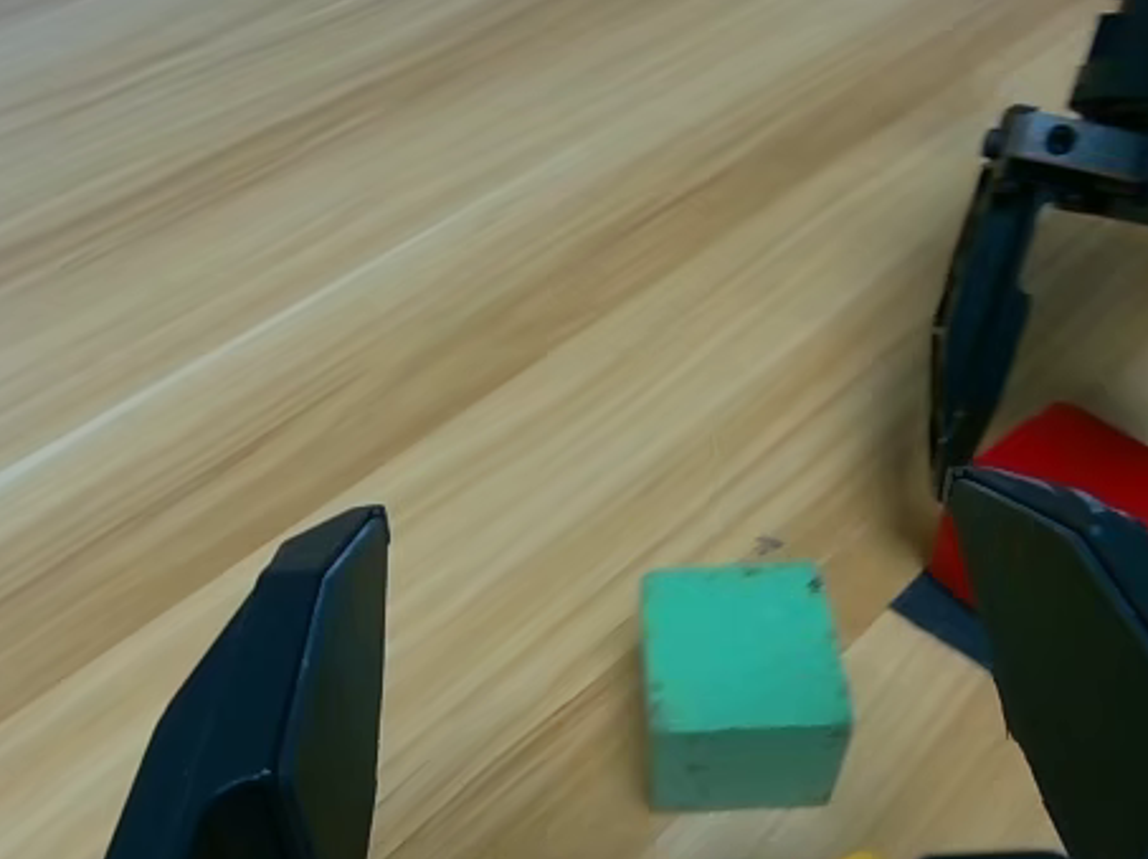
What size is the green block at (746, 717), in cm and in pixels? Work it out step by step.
True size ≈ 5.4 cm
Opposite edges: (739, 563), (751, 808)
Apparent size = √((751 − 739)² + (808 − 563)²) = 245 px
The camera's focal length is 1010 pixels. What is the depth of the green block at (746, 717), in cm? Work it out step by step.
Depth = focal length × true size / apparent size = 1010 × 5.4 / 245 = 22.3 cm
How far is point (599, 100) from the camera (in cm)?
42.6
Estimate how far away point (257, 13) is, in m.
0.475
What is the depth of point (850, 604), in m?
0.259
